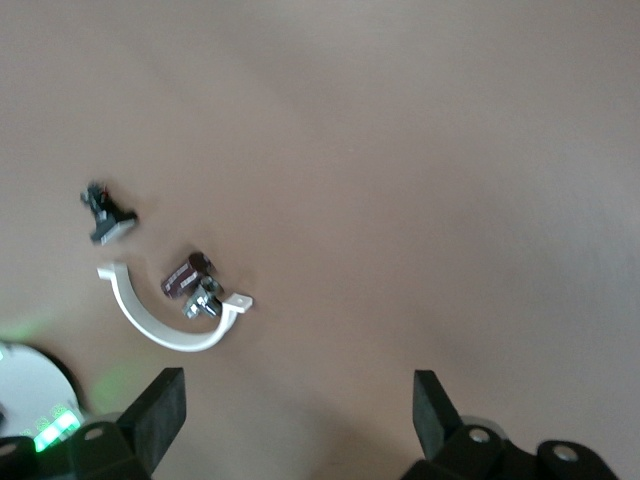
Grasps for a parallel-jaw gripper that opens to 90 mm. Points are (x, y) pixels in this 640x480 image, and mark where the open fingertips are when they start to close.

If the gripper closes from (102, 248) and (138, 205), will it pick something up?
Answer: Yes

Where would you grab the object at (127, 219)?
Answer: [[93, 173], [116, 245]]

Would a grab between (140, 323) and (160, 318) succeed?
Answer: Yes

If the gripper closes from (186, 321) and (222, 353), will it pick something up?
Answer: Yes

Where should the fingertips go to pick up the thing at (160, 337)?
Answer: [[200, 318], [207, 354]]

